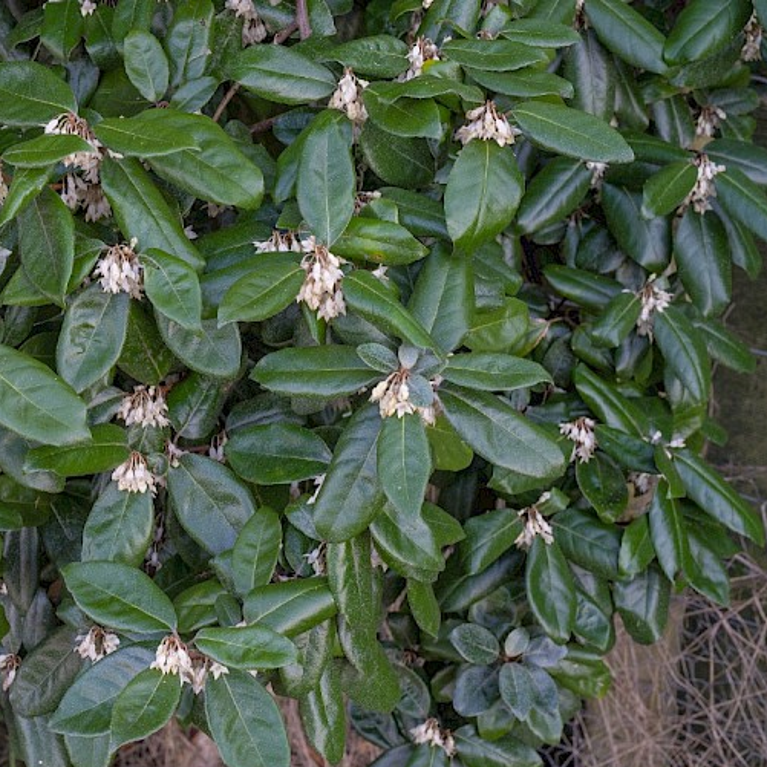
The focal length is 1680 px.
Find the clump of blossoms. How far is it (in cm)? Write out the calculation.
Location: (322, 283)
Edges: (317, 244), (326, 320)
Apparent size = √((326 − 317)² + (320 − 244)²) = 77 px
Actual size ≈ 4.0 cm
Depth = focal length × actual size ÷ apparent size = 1680 × 4.0 ÷ 77 = 87.3 cm
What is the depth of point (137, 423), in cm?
93.8
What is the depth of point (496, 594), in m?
1.150
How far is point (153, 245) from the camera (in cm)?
87.5
